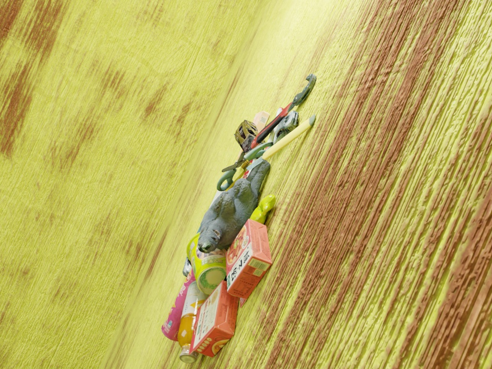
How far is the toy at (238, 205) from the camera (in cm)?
101.9
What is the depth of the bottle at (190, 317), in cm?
104.3
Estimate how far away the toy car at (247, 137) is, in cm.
132.5
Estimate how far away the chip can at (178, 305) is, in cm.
117.9
